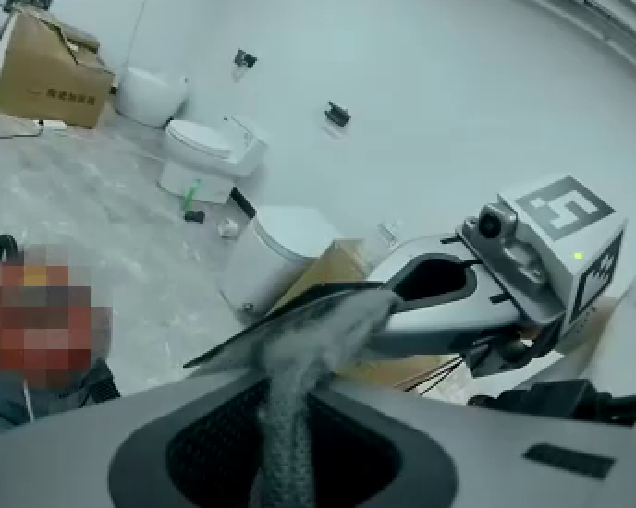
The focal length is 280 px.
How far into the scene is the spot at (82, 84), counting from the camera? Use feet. 4.3 ft from the camera.
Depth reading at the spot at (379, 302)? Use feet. It's roughly 0.6 ft from the lens.
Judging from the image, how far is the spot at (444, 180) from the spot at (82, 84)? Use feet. 8.2 ft
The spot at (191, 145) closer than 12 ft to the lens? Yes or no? yes
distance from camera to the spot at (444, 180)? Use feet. It's roughly 5.4 ft from the lens.
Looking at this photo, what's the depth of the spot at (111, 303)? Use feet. Looks like 2.8 ft.
